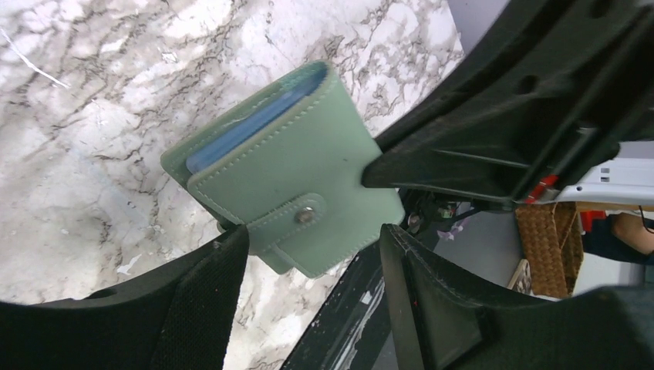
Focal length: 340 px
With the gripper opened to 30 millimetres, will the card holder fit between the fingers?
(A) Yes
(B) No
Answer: B
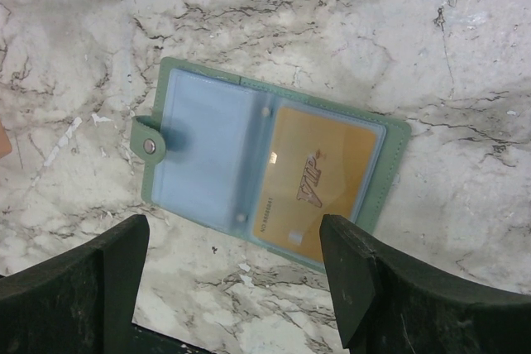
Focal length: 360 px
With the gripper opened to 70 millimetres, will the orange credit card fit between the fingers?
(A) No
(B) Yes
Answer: B
